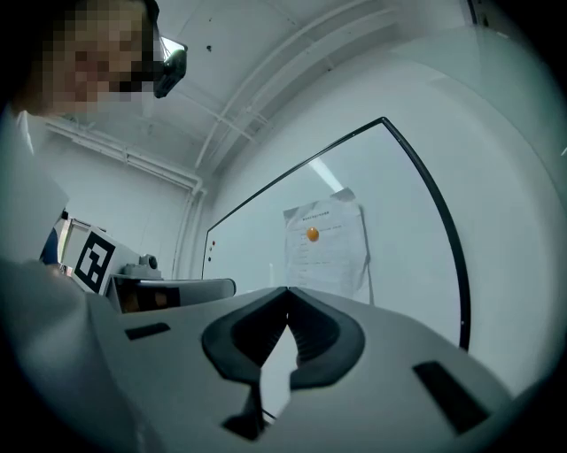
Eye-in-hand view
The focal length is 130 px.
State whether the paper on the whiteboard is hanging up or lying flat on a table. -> The paper is hanging up on the whiteboard.
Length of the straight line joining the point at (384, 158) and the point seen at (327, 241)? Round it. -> 0.24 m.
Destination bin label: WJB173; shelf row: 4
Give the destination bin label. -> WJB173
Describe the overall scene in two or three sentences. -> A wide-angle view looks past a pair of dark gripper fingers toward a whiteboard with paper held up by an orange round magnet. A person with a blurred face leans in at the upper left, and a black-and-white square marker pattern is visible below them. The room has white walls and pipes running along a white ceiling.
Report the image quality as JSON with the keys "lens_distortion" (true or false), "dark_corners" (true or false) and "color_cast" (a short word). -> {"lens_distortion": true, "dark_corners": true, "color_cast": "cool"}
